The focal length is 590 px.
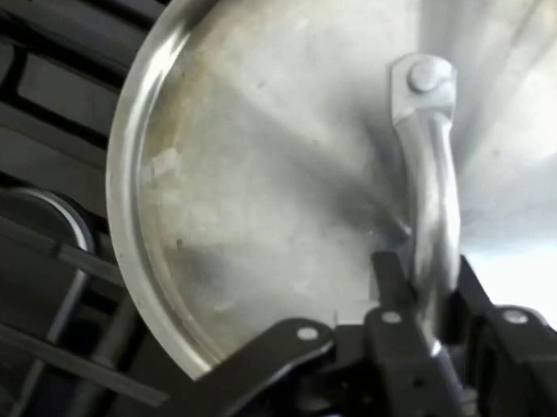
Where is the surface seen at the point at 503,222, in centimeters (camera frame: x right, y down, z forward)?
(6.8, 0.4, 17.3)

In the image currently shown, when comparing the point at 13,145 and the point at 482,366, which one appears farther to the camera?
the point at 13,145

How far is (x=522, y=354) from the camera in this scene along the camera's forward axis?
4.18 inches

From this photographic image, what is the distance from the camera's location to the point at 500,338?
0.12 meters

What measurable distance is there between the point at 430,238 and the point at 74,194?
24.3 cm

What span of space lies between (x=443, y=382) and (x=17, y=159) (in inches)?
11.88

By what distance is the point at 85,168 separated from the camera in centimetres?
33.7

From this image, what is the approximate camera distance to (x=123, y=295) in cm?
31.2

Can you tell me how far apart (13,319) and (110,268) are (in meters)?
0.07

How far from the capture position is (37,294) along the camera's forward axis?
33.2cm

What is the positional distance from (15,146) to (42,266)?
6.9cm

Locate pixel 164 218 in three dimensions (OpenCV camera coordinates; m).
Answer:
(-0.038, 0.003, 0.201)

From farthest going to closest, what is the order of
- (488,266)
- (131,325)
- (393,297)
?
(131,325), (488,266), (393,297)

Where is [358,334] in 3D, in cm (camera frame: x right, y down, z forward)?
(1.8, 2.8, 12.9)

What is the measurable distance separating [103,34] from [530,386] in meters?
0.29

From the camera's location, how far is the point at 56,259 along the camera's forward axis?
1.024 feet

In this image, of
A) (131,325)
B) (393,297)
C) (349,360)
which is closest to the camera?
(349,360)

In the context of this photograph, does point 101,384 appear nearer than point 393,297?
No

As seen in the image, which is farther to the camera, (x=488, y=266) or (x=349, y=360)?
(x=488, y=266)

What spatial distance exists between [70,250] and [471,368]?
23.4cm

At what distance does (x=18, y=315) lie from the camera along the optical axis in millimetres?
332

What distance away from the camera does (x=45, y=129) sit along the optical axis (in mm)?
309

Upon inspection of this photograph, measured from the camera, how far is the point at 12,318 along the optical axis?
0.33 m
